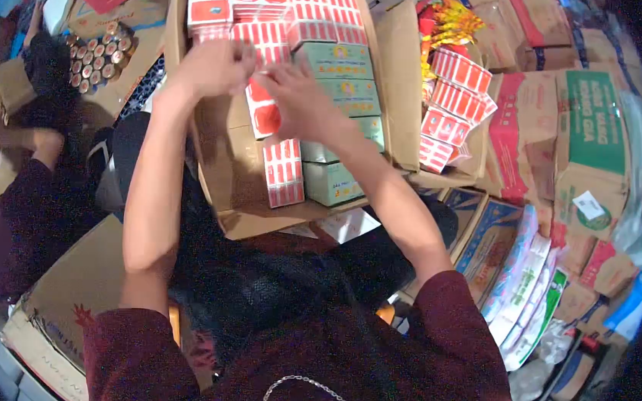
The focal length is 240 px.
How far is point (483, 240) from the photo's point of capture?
2.316 ft

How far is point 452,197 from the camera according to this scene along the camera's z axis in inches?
34.68

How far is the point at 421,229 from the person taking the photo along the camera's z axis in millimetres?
306

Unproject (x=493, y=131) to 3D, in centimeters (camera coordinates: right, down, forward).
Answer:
(52.4, -19.9, 54.4)

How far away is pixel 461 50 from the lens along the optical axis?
0.407 m

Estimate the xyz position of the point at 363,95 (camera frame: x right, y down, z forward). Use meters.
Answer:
(0.082, -0.195, 0.406)

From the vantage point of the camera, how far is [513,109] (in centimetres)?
50.5

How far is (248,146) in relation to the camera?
466 mm

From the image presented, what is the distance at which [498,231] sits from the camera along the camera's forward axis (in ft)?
2.205

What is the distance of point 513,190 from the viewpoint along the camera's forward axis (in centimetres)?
64.9

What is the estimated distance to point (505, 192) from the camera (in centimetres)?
69.0

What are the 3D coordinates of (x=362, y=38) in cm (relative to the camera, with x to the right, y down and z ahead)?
(8.9, -32.0, 38.4)
